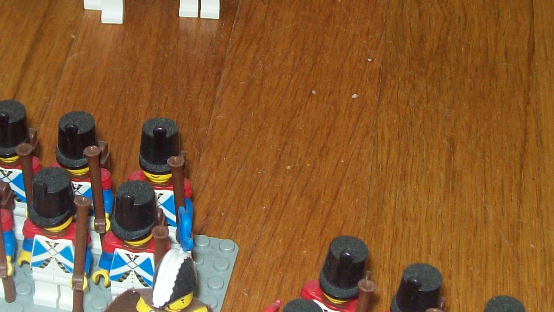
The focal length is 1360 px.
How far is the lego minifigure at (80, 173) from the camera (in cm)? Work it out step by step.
Edges: (71, 111), (97, 260)
Physical size ≈ 4.6 cm
Size in pixels = sqrt((97 - 71)^2 + (260 - 111)^2) = 151 px
Distance from the camera = focal length * physical size / size in pixels = 1360 * 4.6 / 151 = 41.4 cm
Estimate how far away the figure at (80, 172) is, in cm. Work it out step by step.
Edges: (74, 111), (97, 256)
Physical size ≈ 4.5 cm
Size in pixels = sqrt((97 - 74)^2 + (256 - 111)^2) = 147 px
Distance from the camera = focal length * physical size / size in pixels = 1360 * 4.5 / 147 = 41.6 cm
